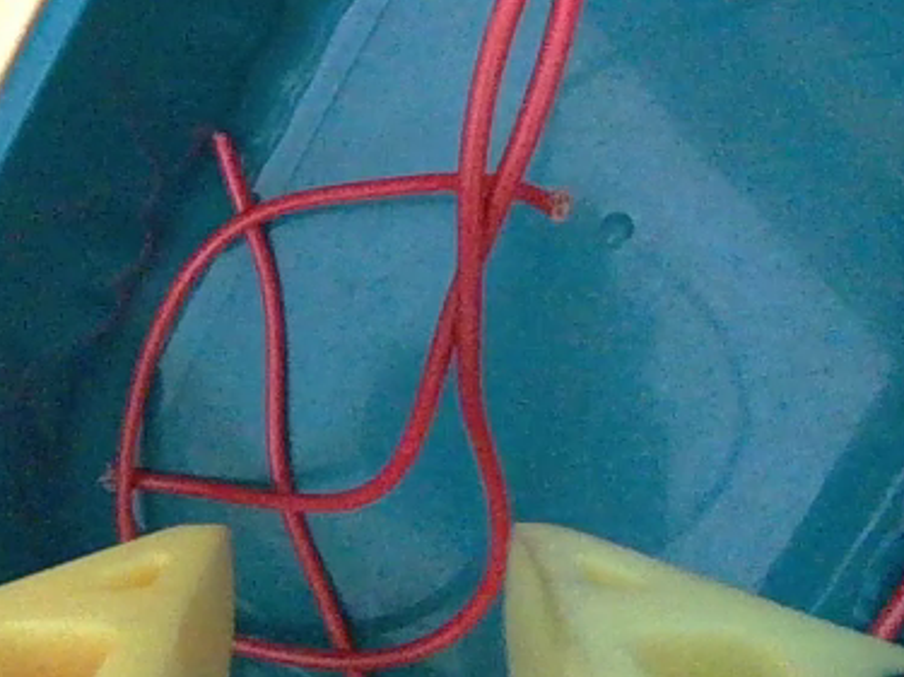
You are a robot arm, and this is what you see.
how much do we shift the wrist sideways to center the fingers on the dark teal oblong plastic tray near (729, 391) right 65 mm
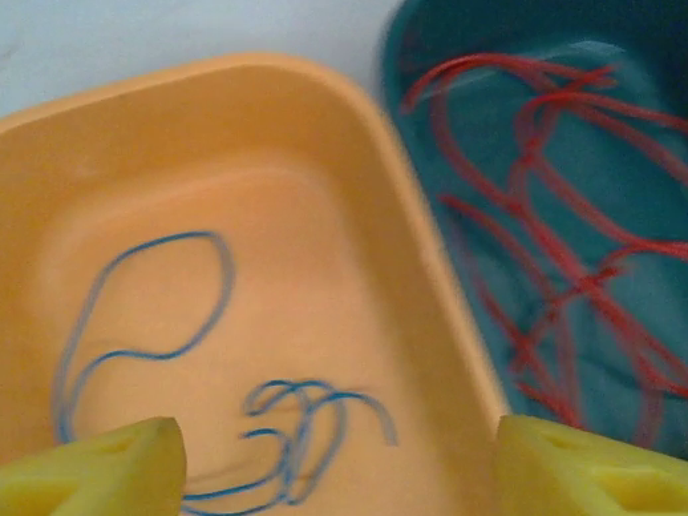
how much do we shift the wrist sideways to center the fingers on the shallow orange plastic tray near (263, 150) left 32 mm
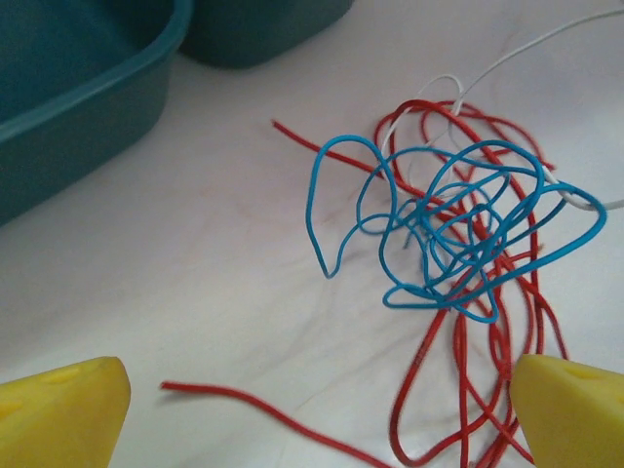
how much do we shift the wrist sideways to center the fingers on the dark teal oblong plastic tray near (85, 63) left 111 mm
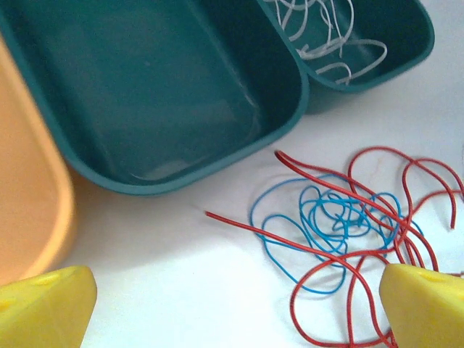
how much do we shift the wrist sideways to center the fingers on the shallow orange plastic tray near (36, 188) left 136 mm
